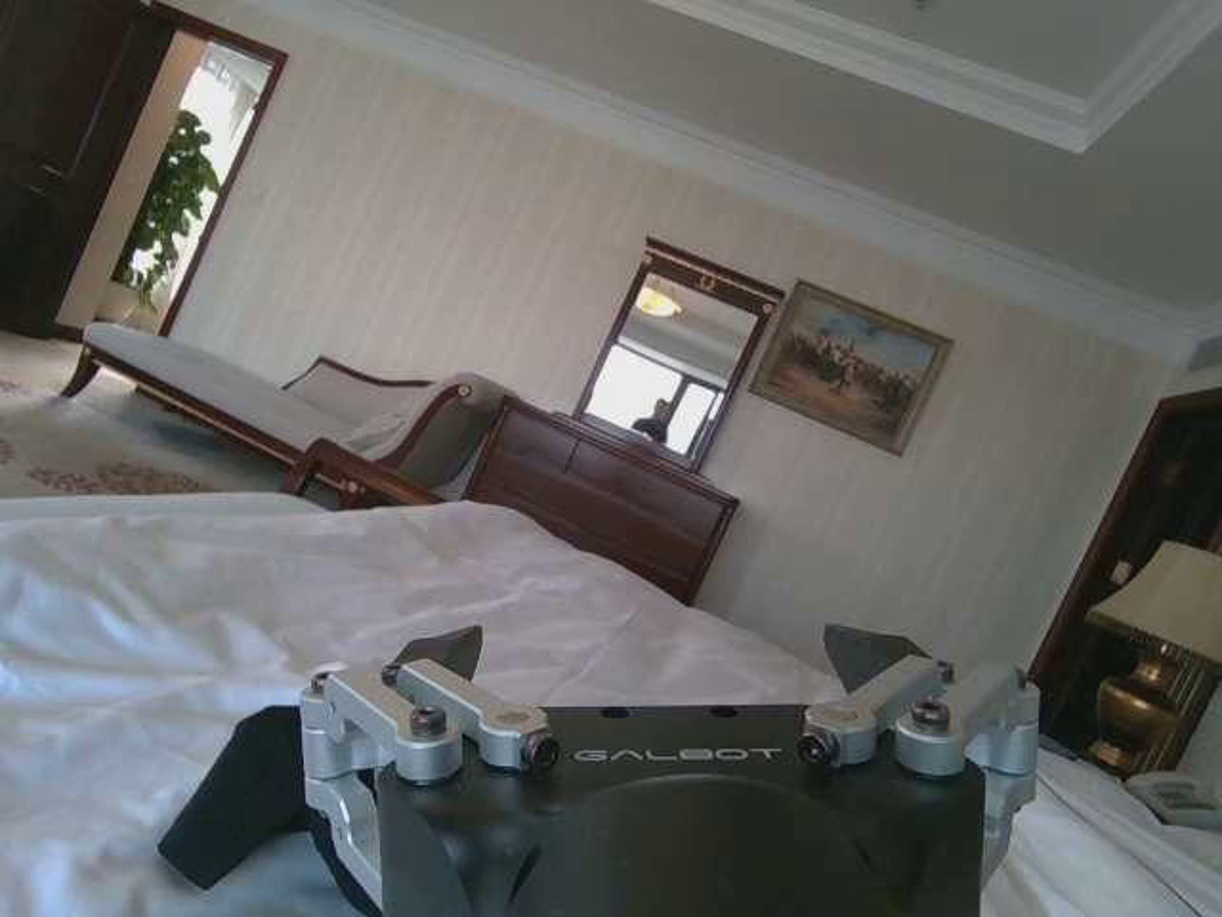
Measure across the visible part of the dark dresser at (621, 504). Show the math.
Real size ≈ 110.8 cm
Edge pixels: (489, 440), (714, 549)
Apparent size = √((714 - 489)² + (549 - 440)²) = 250 px
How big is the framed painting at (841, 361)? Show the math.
Real size ≈ 77.3 cm
Edge pixels: (776, 334), (927, 398)
Apparent size = √((927 - 776)² + (398 - 334)²) = 164 px
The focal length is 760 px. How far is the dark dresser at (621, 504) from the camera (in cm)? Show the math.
Depth = focal length × real size / apparent size = 760 × 110.8 / 250 = 336.8 cm
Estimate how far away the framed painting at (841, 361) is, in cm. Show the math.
Depth = focal length × real size / apparent size = 760 × 77.3 / 164 = 358.2 cm
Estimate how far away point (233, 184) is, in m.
4.095
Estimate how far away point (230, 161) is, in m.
4.140
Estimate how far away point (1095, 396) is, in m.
3.451
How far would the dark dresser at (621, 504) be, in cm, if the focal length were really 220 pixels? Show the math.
Depth = focal length × real size / apparent size = 220 × 110.8 / 250 = 97.5 cm
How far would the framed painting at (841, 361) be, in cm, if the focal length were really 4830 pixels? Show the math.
Depth = focal length × real size / apparent size = 4830 × 77.3 / 164 = 2276.6 cm
